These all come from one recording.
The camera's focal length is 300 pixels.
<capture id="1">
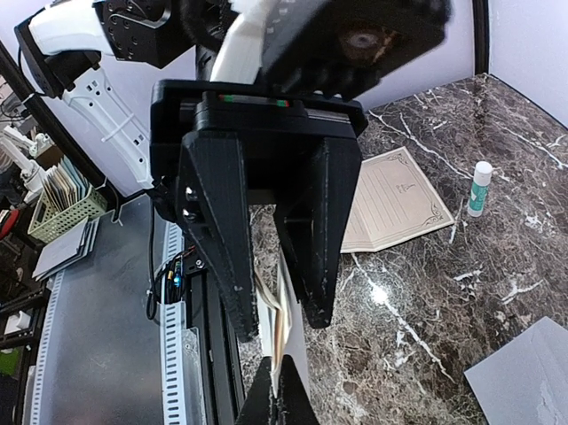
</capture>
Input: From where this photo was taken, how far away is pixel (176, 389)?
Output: 36 cm
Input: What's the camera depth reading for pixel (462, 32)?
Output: 55 cm
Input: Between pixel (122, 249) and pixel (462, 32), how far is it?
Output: 94 cm
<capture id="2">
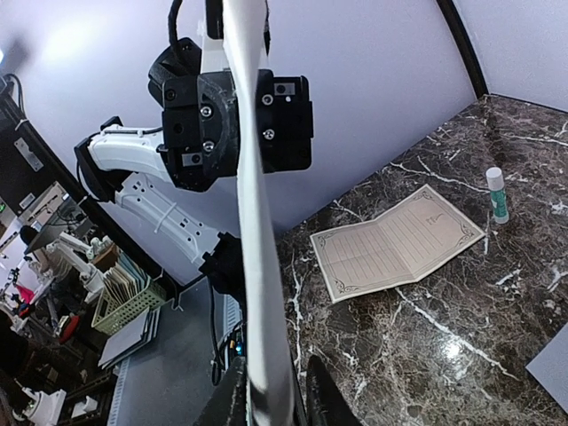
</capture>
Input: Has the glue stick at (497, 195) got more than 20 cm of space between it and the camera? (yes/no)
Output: yes
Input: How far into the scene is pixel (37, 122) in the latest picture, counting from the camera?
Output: 55 cm
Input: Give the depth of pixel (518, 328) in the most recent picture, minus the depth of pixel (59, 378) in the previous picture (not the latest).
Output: -17 cm
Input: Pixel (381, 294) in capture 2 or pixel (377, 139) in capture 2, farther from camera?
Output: pixel (377, 139) in capture 2
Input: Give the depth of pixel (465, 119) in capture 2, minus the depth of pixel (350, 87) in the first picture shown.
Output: 51 cm
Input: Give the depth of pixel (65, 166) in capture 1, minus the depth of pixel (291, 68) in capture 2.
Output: 13 cm
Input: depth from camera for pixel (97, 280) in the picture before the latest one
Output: 56 cm
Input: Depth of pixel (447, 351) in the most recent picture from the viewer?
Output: 30 cm
